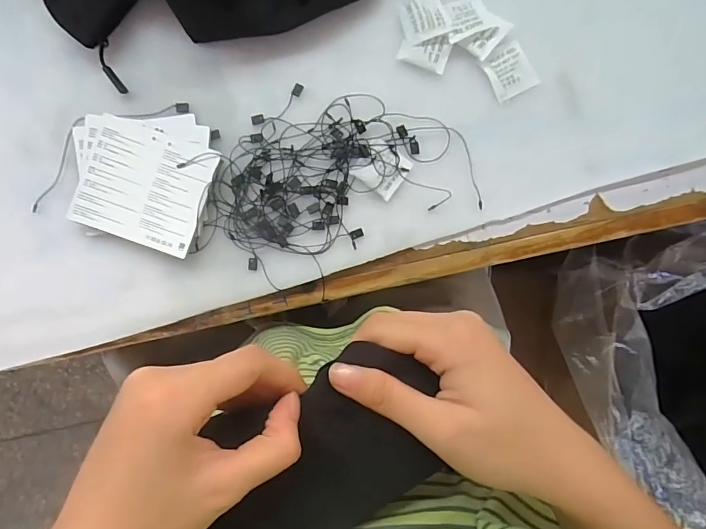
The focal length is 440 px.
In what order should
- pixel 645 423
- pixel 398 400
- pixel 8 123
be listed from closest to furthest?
1. pixel 398 400
2. pixel 8 123
3. pixel 645 423

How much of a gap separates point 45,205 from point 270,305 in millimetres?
203

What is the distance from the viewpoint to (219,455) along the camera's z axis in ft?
0.600

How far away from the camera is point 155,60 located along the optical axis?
13.83 inches

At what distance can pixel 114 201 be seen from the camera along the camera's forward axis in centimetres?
33.8

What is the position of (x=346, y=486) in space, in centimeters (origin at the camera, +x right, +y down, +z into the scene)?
(-0.4, 11.2, 22.1)

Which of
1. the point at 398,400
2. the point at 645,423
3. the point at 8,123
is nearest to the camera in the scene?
the point at 398,400

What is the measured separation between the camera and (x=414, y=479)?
22.2 cm

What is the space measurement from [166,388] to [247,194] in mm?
214

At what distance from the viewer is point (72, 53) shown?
1.132 ft

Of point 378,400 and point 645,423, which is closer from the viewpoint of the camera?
point 378,400

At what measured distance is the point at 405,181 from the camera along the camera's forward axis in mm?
369

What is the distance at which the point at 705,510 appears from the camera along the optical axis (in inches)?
23.85

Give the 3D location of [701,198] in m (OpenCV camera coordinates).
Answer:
(0.299, -0.057, 0.403)

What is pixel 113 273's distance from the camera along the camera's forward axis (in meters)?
0.347

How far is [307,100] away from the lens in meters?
0.365

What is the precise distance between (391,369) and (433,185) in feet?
0.663

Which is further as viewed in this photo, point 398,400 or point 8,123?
point 8,123

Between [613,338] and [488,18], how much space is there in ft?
1.367

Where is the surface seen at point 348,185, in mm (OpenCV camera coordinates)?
(-5, -65, 365)

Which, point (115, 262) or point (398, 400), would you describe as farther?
point (115, 262)

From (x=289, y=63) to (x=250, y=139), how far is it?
0.072 m

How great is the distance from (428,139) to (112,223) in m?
0.267
